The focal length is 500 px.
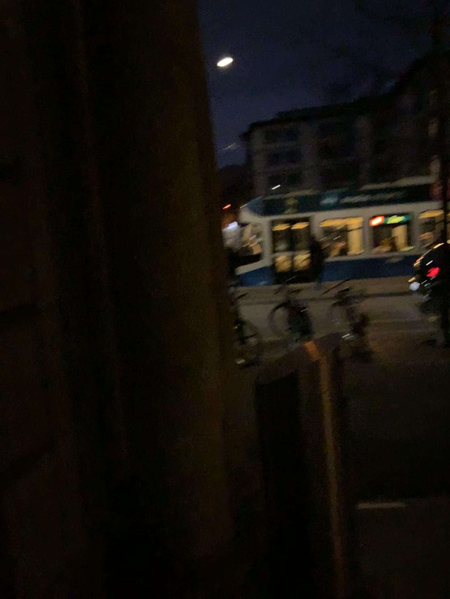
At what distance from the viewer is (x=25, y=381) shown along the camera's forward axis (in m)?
1.80

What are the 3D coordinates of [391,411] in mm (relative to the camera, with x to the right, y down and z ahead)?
(1539, 1095, 4605)

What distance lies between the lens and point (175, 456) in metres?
1.92

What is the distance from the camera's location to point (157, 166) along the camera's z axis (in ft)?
5.98

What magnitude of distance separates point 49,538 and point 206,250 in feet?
4.08

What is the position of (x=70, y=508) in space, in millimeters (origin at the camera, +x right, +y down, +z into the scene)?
(-626, 877, 2041)

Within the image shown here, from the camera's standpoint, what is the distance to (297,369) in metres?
1.92

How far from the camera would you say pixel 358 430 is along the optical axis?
13.6ft

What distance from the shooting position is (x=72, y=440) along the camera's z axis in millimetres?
2105

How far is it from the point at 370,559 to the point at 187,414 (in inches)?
43.4

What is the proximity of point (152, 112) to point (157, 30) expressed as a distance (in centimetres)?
31

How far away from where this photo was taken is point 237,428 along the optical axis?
267 cm

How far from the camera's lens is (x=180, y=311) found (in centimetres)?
188

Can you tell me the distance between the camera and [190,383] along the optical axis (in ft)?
6.27

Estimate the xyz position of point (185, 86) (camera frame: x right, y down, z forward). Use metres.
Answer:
(-0.15, -0.78, 1.90)
